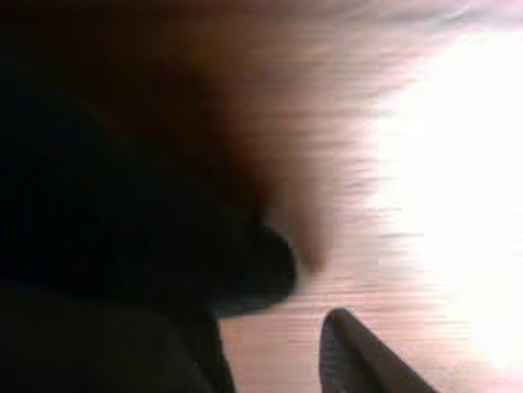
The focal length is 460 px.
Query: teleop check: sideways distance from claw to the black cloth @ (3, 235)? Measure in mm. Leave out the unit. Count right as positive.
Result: -36
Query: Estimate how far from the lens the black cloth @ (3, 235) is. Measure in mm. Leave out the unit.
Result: 70
